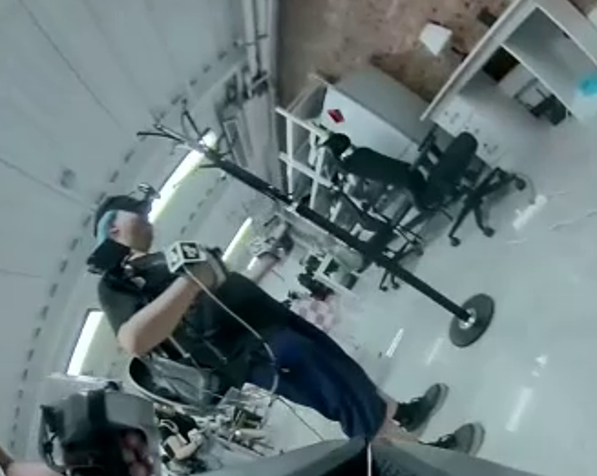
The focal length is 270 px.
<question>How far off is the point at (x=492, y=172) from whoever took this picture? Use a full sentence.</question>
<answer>The distance from the camera to the point at (x=492, y=172) is 167.6 centimeters.</answer>
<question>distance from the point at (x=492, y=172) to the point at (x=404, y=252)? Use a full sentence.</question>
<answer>Between the point at (x=492, y=172) and the point at (x=404, y=252), the distance is 123.0 centimeters.</answer>
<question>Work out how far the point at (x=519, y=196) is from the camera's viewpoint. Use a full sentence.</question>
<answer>The distance from the camera to the point at (x=519, y=196) is 131.3 centimeters.</answer>
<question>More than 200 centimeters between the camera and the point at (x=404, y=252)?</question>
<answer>yep</answer>
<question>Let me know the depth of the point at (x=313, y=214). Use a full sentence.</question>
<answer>The camera is separated from the point at (x=313, y=214) by 117.4 centimeters.</answer>
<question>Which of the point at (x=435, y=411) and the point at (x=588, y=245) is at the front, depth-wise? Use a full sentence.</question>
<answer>Between the point at (x=435, y=411) and the point at (x=588, y=245), the one that comes first in depth is the point at (x=588, y=245).</answer>
